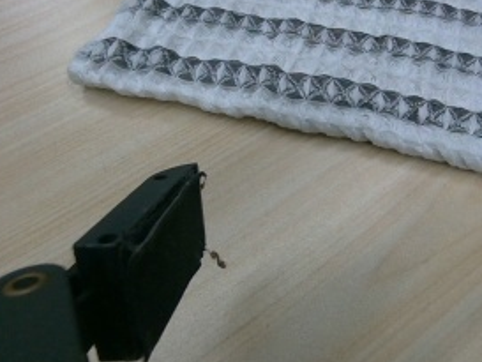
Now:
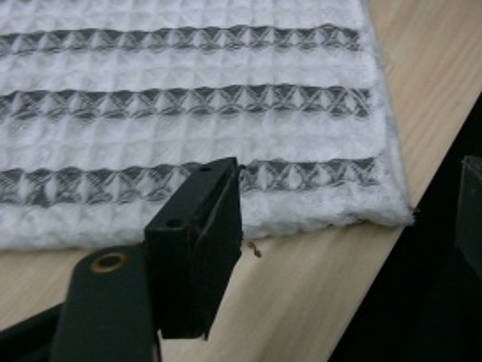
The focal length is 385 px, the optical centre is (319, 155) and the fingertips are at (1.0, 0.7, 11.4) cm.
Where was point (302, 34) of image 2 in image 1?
out of view
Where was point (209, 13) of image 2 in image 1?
out of view
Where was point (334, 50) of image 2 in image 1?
out of view
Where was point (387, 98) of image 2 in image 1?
out of view
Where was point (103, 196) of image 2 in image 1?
[461, 128]
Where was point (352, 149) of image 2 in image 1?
out of view
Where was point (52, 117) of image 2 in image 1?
[415, 60]
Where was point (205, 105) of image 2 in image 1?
out of view
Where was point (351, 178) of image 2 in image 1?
out of view
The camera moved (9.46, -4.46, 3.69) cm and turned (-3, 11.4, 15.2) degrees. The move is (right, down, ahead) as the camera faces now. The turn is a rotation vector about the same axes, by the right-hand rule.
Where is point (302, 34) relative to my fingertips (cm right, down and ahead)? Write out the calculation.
Match in image 1: out of view, so can't triangulate
Depth ≈ 17.1 cm
Right of the camera = (x - centre x) · depth / focal length = (302 - 319) · 17.1 / 385 = -0.8 cm
Down from the camera = (y - centre y) · depth / focal length = (34 - 155) · 17.1 / 385 = -5.4 cm
From the fingertips = (right, down, depth) - fingertips = (-0.8, -5.4, 17.1) - (1.0, 0.7, 11.4) = (-1.8, -6.1, 5.7) cm
Between the fingers? no
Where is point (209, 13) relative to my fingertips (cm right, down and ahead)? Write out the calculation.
Match in image 1: out of view, so can't triangulate
Depth ≈ 17.5 cm
Right of the camera = (x - centre x) · depth / focal length = (209 - 319) · 17.5 / 385 = -5.0 cm
Down from the camera = (y - centre y) · depth / focal length = (13 - 155) · 17.5 / 385 = -6.5 cm
From the fingertips = (right, down, depth) - fingertips = (-5.0, -6.5, 17.5) - (1.0, 0.7, 11.4) = (-6.0, -7.2, 6.1) cm
Between the fingers? no
